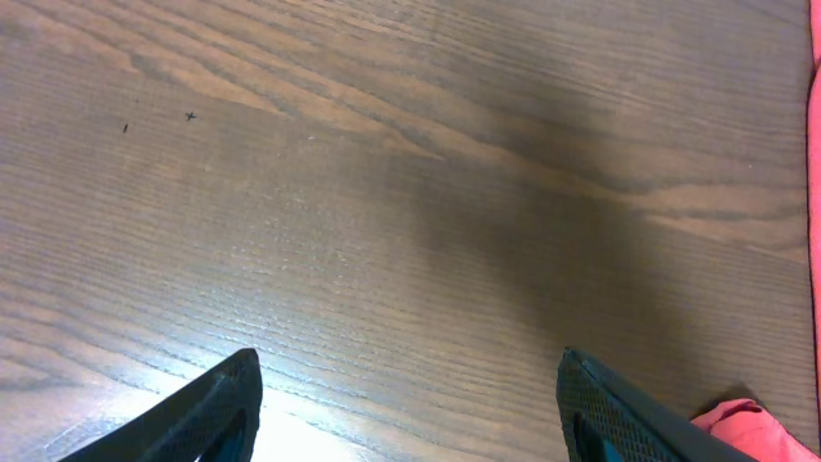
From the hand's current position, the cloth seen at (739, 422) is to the right.
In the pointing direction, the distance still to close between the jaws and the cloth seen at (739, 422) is 0.108 metres.
